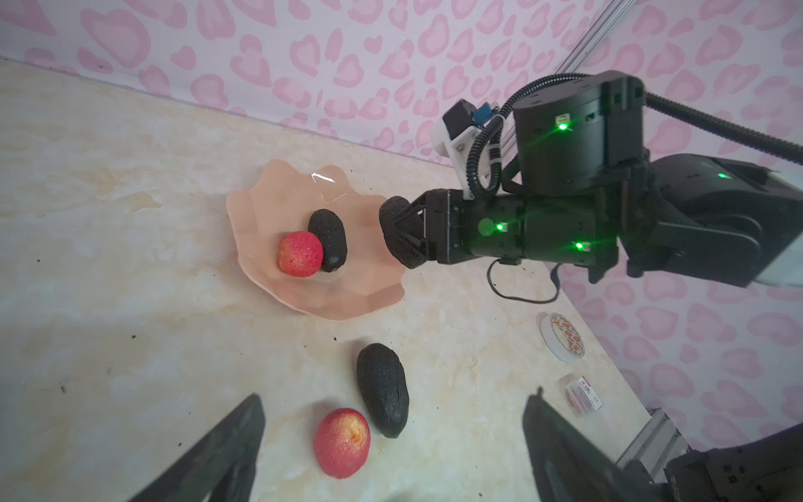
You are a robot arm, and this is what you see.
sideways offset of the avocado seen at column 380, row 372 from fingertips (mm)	9 to the left
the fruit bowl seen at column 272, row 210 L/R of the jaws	left
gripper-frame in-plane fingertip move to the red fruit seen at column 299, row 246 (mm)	105 to the left / 57 down
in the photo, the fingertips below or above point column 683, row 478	above
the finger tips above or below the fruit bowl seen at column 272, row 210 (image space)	below
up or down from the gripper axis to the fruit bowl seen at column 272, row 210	down
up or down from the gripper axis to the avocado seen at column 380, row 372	down
